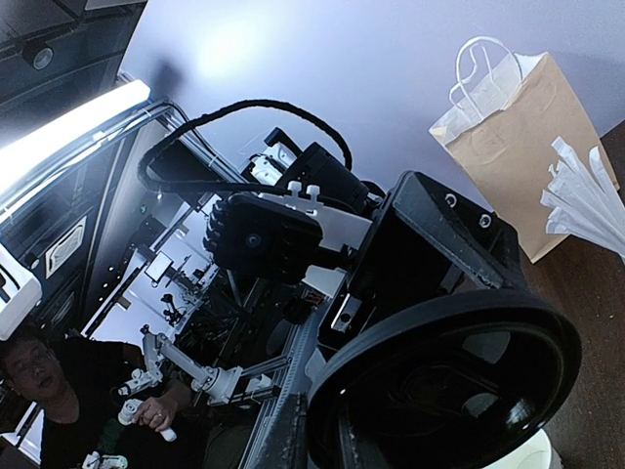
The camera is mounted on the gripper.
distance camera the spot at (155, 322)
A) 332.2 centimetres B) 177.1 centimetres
A

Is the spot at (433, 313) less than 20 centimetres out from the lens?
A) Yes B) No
A

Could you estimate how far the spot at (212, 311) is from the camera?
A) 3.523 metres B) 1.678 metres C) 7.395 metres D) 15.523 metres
A

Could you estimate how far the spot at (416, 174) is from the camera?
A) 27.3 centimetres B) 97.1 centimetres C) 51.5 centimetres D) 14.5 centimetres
D

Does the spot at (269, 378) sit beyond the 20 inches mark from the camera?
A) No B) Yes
B

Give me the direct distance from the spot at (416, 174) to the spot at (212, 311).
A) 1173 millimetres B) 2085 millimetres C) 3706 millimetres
C

